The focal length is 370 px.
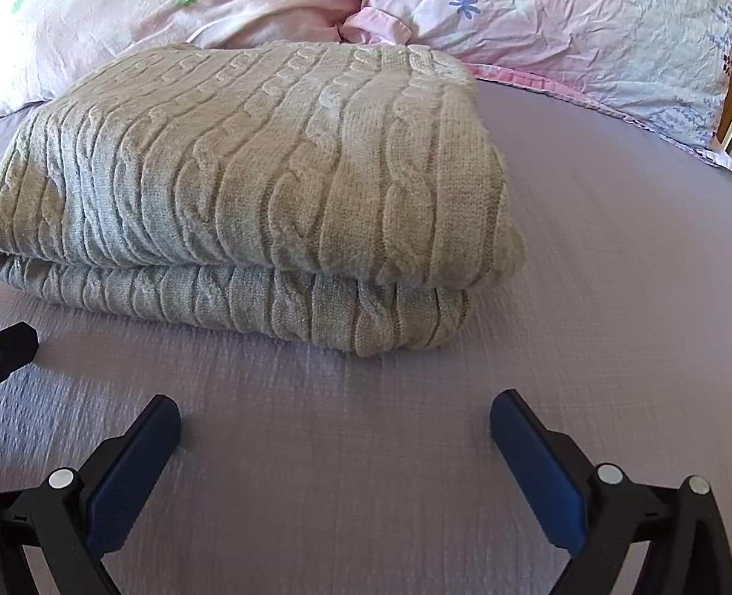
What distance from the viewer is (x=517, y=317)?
14.7 centimetres

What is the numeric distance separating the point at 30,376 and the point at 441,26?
14.89 inches

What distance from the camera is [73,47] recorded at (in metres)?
0.239

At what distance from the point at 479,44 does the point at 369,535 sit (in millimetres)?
359

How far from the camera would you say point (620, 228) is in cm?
18.9

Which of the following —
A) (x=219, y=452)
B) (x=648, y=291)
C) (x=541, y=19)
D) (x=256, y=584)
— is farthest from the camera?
(x=541, y=19)

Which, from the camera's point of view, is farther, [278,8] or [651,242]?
[278,8]

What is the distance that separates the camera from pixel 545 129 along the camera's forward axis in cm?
24.2

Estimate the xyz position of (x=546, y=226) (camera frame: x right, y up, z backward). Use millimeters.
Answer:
(98, 37, -182)

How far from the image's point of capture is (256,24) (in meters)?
0.254

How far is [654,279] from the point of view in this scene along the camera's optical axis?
16.6 cm

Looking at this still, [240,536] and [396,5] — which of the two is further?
[396,5]

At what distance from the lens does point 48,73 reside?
25.6cm

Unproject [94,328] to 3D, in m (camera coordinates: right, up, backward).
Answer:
(-0.112, -0.014, -0.125)

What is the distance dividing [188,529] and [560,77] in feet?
1.378

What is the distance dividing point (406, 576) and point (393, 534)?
1.5 cm

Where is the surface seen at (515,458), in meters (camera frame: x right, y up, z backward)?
(0.045, -0.048, -0.098)

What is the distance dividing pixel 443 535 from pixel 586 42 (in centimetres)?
38.4

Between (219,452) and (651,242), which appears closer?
(219,452)

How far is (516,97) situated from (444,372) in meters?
0.261

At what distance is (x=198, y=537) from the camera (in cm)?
9.0

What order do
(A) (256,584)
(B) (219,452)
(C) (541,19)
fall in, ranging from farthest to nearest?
(C) (541,19) → (B) (219,452) → (A) (256,584)

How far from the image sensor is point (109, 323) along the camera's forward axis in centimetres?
12.7
